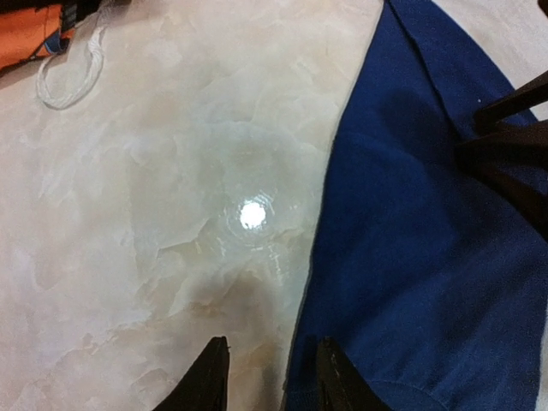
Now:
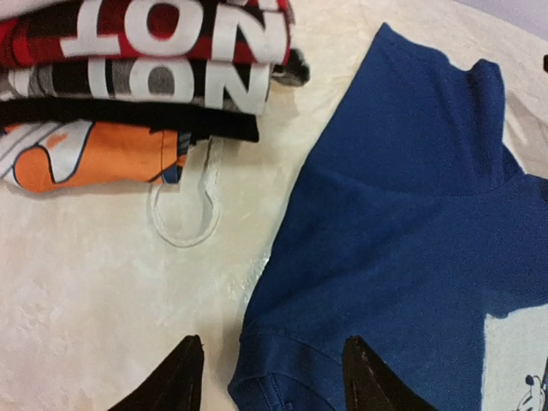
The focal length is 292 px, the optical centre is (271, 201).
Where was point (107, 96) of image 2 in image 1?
out of view
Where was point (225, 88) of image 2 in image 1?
out of view
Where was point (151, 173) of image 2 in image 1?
[35, 44]
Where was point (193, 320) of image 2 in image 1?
[72, 182]
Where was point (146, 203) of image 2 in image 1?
[36, 81]
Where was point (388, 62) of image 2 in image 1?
out of view
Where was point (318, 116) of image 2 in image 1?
out of view
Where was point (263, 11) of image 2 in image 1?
out of view
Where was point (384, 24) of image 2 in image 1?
out of view
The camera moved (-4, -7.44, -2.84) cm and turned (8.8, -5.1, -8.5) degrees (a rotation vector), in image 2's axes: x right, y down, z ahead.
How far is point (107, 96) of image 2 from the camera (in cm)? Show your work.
Same point in image 1: out of view, so can't triangulate
Estimated depth ≈ 13.1 cm
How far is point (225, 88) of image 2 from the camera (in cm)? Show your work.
Same point in image 1: out of view, so can't triangulate
Estimated depth ≈ 13.6 cm
